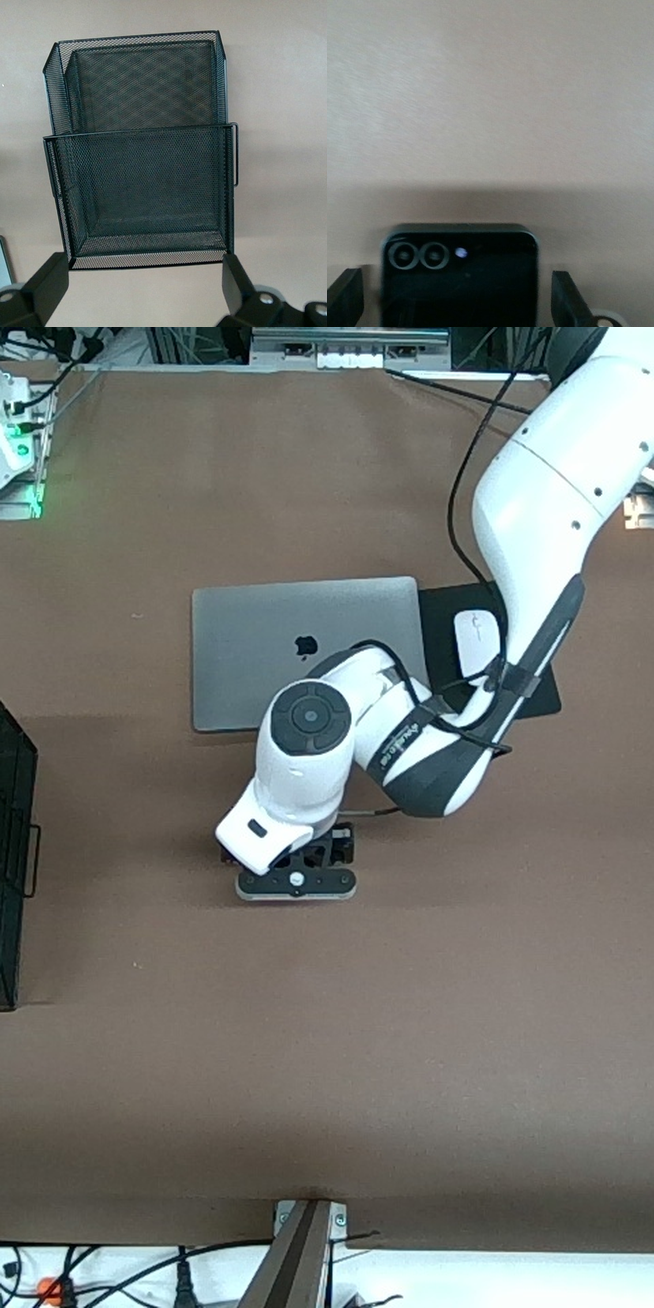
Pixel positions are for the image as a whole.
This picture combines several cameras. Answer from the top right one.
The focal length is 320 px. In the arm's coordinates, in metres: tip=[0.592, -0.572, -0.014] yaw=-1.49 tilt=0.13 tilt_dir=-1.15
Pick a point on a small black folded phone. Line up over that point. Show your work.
Small black folded phone: pixel (459, 293)
Going straight down, the gripper lands at: (458, 277)
Offset right in the picture ~ -0.001 m
Offset up in the picture ~ 0.004 m
Picture right, in the arm's axes = (cos(yaw), sin(yaw)) = (cos(-1.49), sin(-1.49)) = (0.081, -0.997)
Picture up, in the arm's axes = (-sin(yaw), cos(yaw)) = (0.997, 0.081)
Move = offset right * picture right + offset up * picture up = -0.001 * (0.081, -0.997) + 0.004 * (0.997, 0.081) = (0.004, 0.001) m
New position = tip + move = (0.592, -0.572) + (0.004, 0.001) = (0.596, -0.571) m
Length of the move = sqrt(0.004**2 + 0.001**2) = 0.004 m
Lined up already (within 0.02 m)? 0.004 < 0.02, so yes
